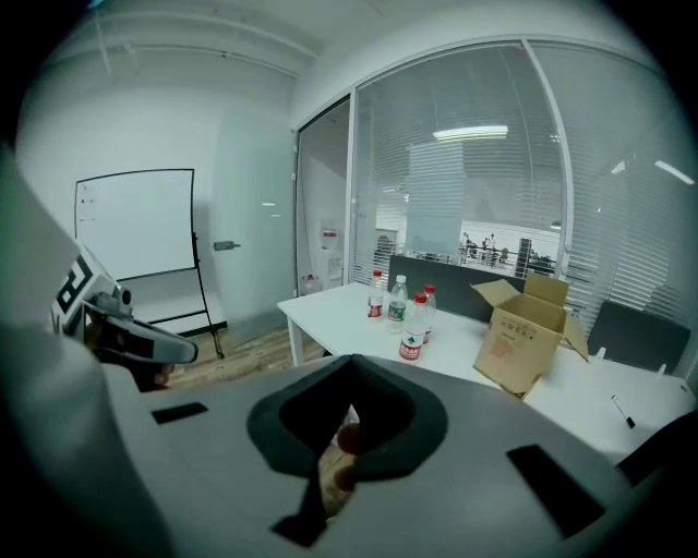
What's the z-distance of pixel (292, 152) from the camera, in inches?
63 in
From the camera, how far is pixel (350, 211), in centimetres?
117 cm
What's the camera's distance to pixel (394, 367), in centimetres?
8 cm
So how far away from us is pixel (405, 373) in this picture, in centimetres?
7 cm
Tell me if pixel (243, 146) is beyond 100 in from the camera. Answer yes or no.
no
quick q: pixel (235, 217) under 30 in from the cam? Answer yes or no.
no
